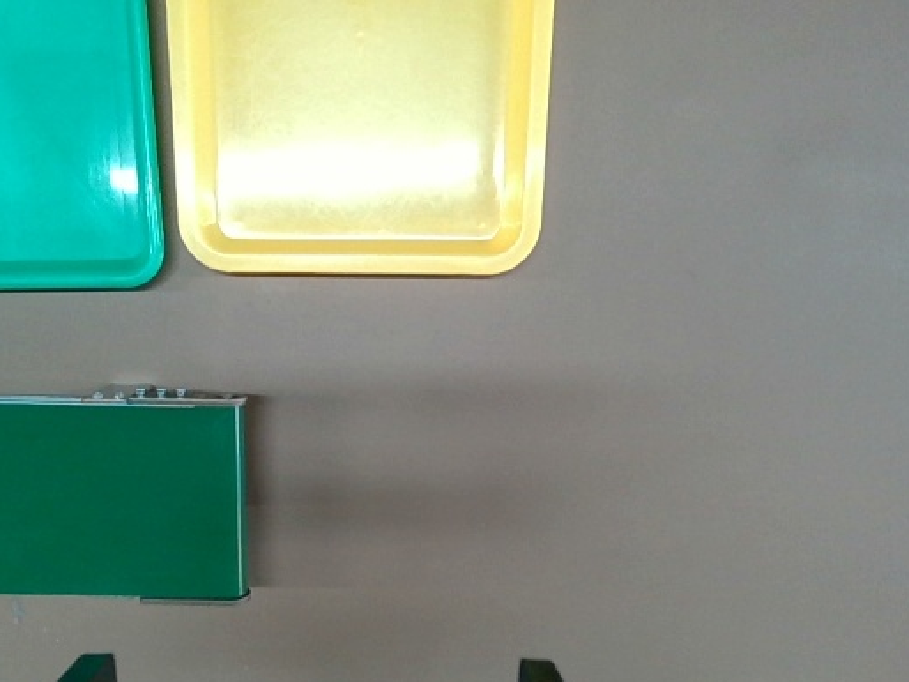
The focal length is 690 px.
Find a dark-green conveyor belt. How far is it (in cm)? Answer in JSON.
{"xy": [9, 495], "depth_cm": 49.9}
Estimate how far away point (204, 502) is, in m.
0.504
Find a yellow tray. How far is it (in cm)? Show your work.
Pixel: (356, 124)
Opposite edges: (174, 137), (547, 137)
Apparent size = 547 − 174 = 373 px
True size ≈ 26.9 cm
Distance = focal length × true size / apparent size = 690 × 26.9 / 373 = 49.8 cm
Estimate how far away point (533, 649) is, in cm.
60.3
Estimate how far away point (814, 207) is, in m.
0.520
